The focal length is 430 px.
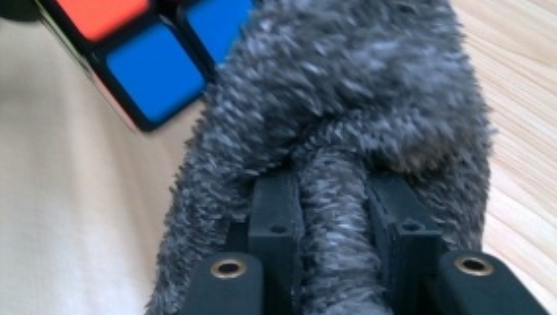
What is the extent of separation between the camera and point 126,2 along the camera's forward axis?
142 millimetres

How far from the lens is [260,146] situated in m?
0.094

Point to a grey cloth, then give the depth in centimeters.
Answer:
(355,99), 9.2 centimeters

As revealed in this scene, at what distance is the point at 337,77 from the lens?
91 millimetres

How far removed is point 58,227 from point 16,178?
1.93 inches

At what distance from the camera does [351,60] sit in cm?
9.1

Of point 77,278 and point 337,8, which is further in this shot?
point 77,278

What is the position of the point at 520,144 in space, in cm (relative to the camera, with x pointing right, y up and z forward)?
(13.0, 0.7, 22.5)

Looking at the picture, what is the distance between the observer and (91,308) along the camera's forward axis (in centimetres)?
17.7

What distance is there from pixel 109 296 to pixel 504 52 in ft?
0.919

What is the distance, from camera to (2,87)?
294 mm

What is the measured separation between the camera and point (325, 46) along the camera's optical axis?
0.091 meters

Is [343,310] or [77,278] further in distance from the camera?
[77,278]

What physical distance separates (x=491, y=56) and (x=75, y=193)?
0.885 feet

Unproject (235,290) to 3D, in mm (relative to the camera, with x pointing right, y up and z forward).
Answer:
(-6, -20, 64)

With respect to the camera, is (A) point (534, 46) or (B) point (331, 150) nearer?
(B) point (331, 150)

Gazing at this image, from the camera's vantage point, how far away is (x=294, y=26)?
0.299 ft
